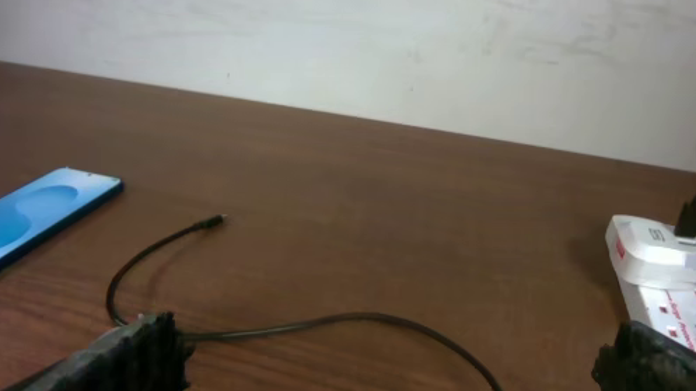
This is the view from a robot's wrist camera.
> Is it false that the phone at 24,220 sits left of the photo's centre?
no
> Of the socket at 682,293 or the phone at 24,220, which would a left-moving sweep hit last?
the phone
